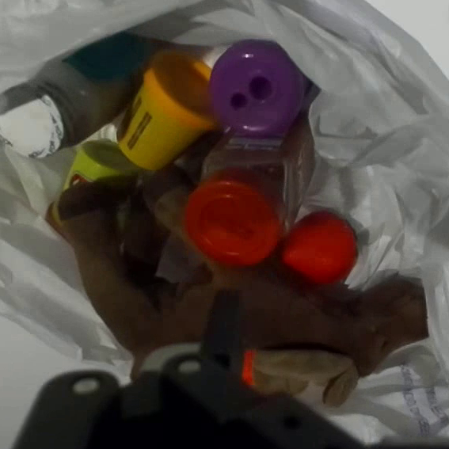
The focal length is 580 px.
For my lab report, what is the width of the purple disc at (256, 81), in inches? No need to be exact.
The purple disc at (256, 81): about 2 in.
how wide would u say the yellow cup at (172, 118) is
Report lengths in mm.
Probably around 42 mm.
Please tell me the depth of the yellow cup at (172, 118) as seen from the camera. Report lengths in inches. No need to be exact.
The depth is 12 in.
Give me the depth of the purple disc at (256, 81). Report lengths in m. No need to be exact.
I'd estimate 0.28 m.
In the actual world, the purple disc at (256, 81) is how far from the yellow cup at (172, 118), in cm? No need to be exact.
roughly 5 cm
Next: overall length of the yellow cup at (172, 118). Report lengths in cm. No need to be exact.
Best guess, 7 cm.
